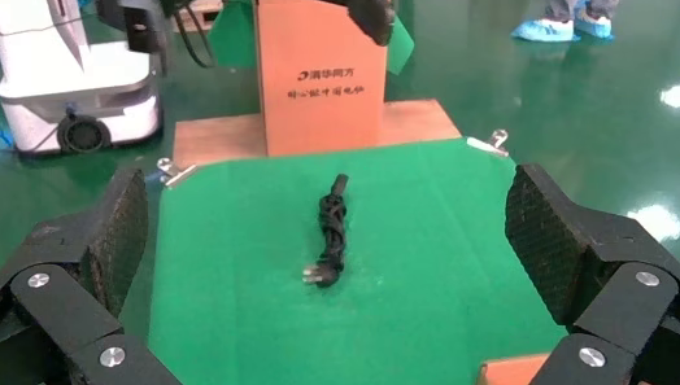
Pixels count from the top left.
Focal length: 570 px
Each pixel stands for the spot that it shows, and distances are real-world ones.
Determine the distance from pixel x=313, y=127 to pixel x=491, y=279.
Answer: Somewhere around 1.08 metres.
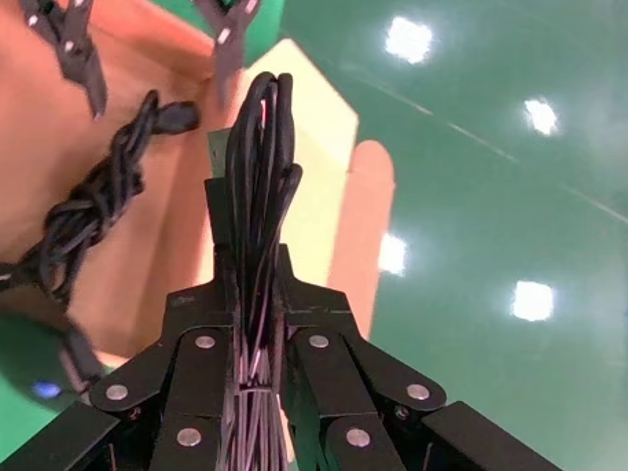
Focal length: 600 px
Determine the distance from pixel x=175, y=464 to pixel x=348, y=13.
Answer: Somewhere around 0.60 metres.
